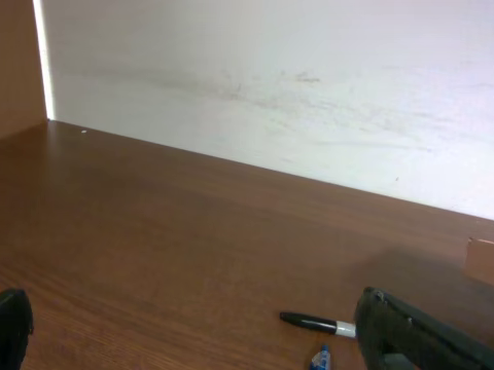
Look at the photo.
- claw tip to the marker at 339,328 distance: 26.7 cm
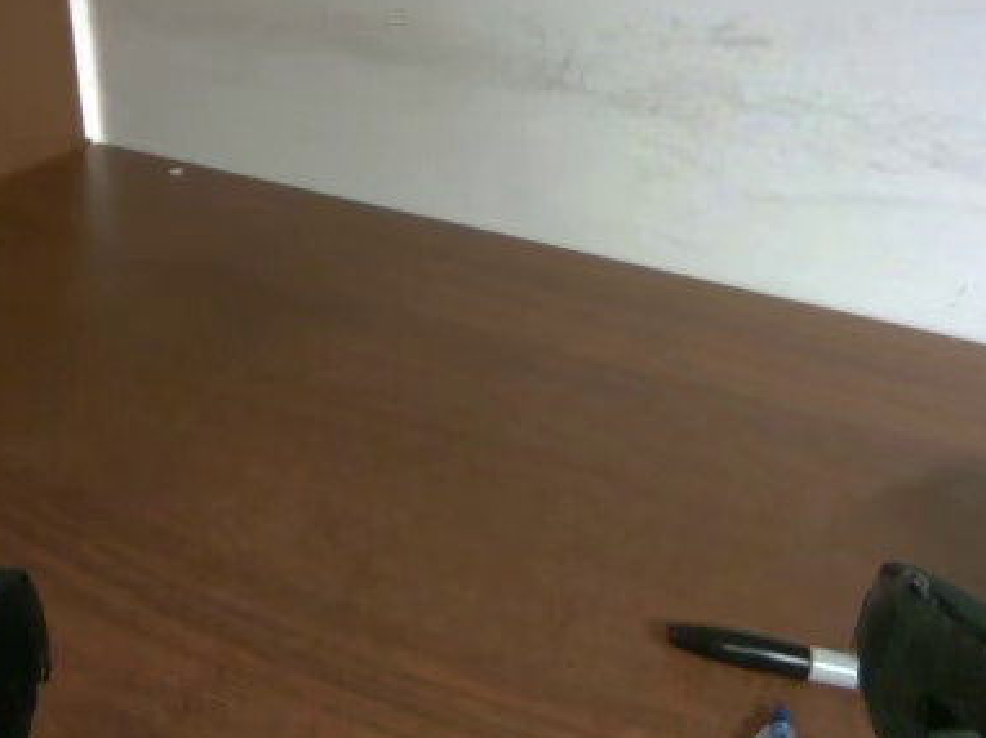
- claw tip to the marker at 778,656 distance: 26.2 cm
